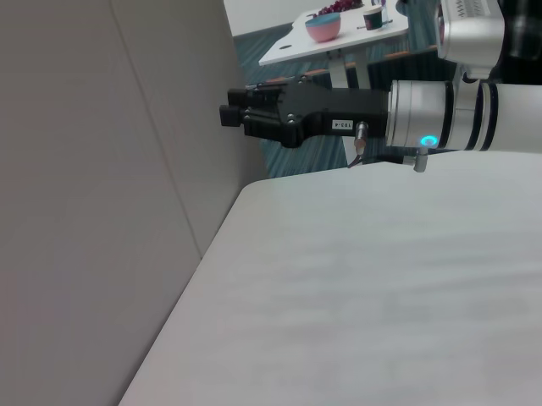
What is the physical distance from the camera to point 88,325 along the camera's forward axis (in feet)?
1.487

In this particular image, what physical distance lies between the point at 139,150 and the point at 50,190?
5.65 inches

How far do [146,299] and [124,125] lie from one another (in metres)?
0.183

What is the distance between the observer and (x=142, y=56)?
0.590m

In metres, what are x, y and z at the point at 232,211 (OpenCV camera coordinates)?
(-0.049, 0.010, 0.763)

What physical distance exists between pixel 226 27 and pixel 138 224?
43.7 centimetres

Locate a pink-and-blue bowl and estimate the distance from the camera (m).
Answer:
[322, 28], 1.802 m

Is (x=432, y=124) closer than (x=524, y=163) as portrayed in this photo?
Yes

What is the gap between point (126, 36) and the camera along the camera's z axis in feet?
1.850

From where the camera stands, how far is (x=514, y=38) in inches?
13.10

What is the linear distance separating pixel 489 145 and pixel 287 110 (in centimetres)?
15.8

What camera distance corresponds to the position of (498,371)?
1.301 ft

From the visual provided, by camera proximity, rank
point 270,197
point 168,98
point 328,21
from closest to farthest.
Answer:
point 168,98 < point 270,197 < point 328,21

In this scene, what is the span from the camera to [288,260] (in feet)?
1.997

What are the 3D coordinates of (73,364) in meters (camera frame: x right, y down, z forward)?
(-0.159, 0.132, 0.432)

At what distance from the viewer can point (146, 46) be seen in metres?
0.599

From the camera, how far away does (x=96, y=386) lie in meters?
0.454

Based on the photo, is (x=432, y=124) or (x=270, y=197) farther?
(x=270, y=197)
